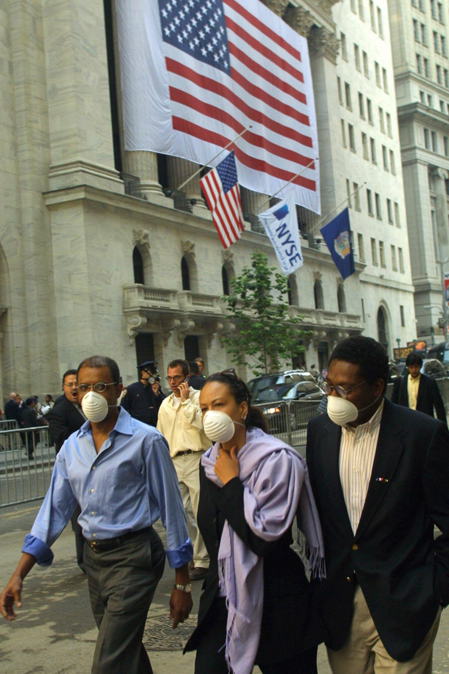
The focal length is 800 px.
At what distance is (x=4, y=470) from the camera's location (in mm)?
11905

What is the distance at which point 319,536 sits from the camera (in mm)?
3182

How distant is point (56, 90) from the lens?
27.9m

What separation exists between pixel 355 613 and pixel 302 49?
42.7 m

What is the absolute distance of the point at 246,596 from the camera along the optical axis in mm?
3051

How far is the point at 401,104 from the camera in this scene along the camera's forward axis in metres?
76.7

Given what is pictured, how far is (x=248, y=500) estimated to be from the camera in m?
3.08

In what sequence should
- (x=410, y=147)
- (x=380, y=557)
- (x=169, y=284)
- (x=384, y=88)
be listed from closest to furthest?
(x=380, y=557) < (x=169, y=284) < (x=384, y=88) < (x=410, y=147)

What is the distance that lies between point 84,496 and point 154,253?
27.5m

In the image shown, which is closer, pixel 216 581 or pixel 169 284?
pixel 216 581

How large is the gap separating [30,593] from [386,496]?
5.06m

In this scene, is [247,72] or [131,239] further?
[247,72]

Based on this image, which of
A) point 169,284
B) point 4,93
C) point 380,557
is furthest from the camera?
point 169,284

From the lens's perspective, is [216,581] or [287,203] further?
[287,203]

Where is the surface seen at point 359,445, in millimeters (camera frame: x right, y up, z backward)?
(536, -430, -3182)

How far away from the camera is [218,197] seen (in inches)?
1039

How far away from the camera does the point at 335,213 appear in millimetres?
50510

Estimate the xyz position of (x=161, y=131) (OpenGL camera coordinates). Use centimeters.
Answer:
(-239, 771, -3013)

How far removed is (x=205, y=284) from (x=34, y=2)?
42.4 feet

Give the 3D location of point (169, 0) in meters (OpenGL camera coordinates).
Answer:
(-2.15, 13.04, -31.02)

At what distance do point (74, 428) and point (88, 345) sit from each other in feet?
62.9

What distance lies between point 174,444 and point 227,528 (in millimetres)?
4644

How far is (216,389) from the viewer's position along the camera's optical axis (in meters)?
3.33
